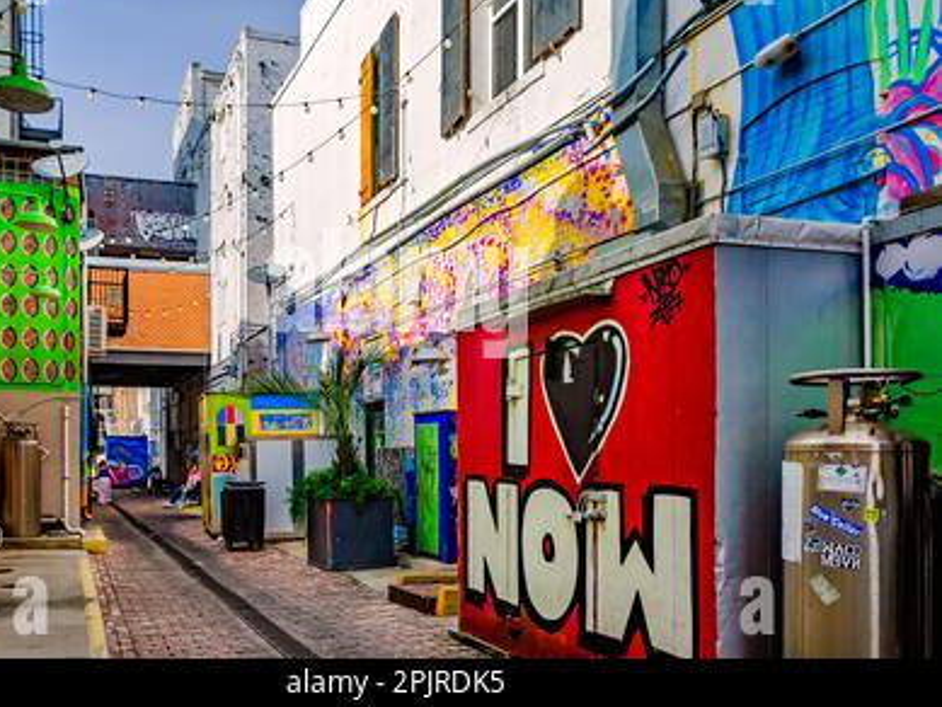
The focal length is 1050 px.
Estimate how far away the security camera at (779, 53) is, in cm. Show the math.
Edges: (754, 64), (798, 40)
True size ≈ 35.4 cm
Size in the image = √((798 − 754)² + (64 − 40)²) = 50 px
Distance = focal length × true size ÷ size in the image = 1050 × 35.4 ÷ 50 = 743.4 cm
